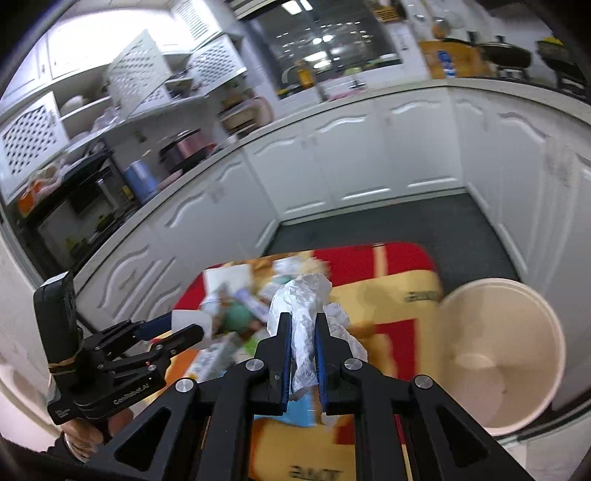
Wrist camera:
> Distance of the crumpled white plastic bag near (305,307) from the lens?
Approx. 12.3 cm.
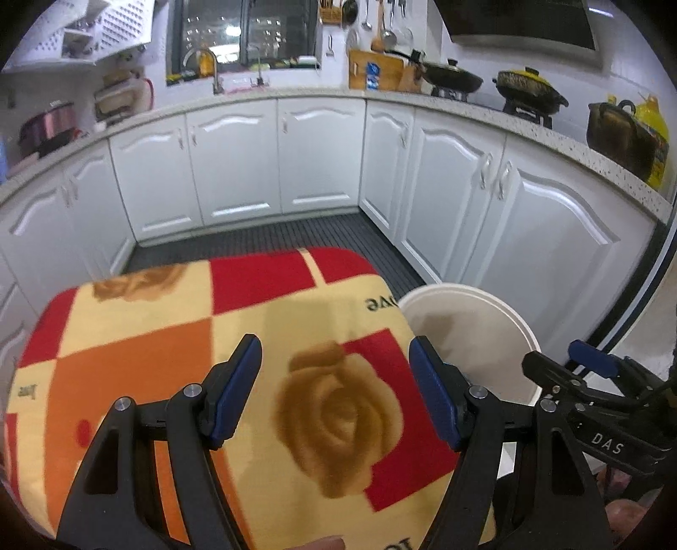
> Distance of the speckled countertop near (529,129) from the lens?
Approx. 39.6 cm.
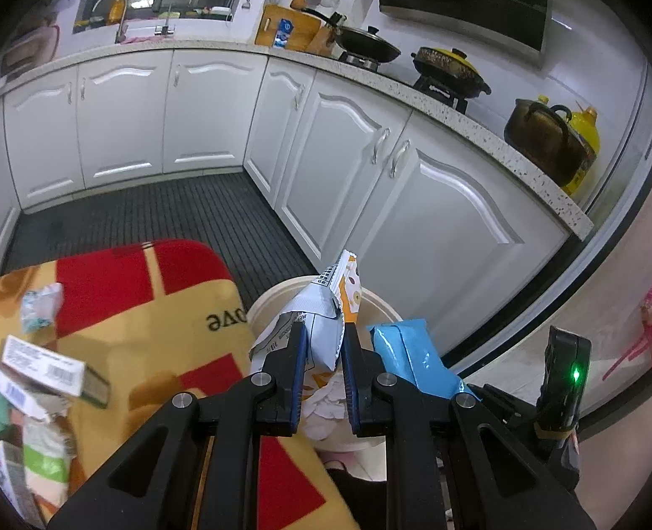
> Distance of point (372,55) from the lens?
Approx. 82.0 cm.
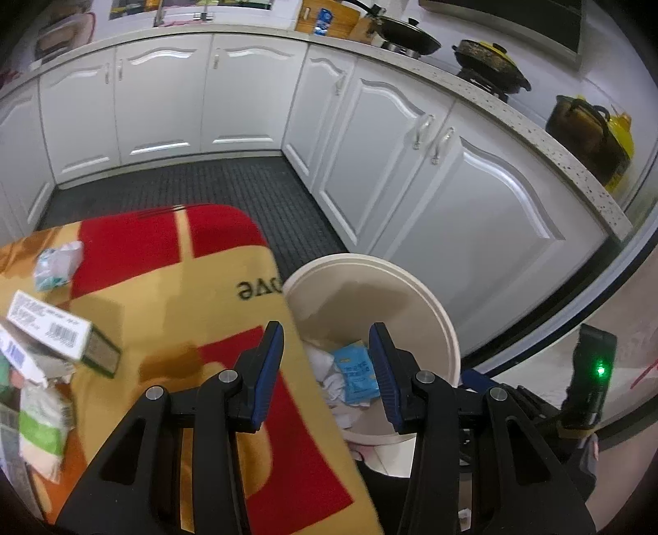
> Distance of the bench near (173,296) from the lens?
Approx. 18.3 cm.
